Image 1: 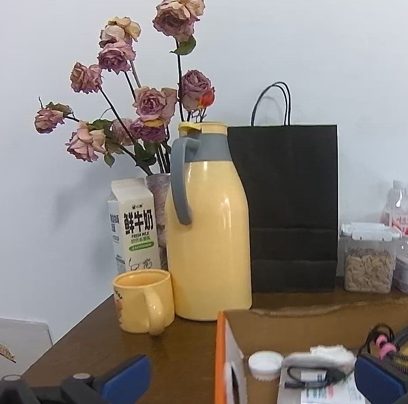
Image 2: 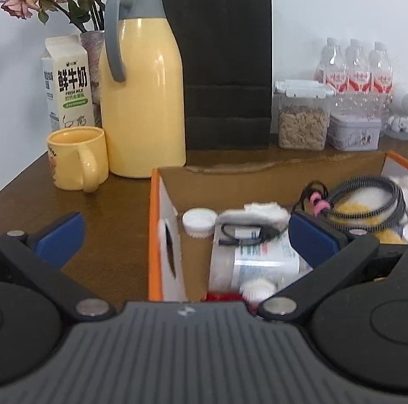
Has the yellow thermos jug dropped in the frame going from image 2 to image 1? yes
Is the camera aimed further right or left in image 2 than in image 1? right
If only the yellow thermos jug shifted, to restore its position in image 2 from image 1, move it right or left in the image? left
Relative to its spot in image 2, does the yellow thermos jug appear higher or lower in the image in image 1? lower
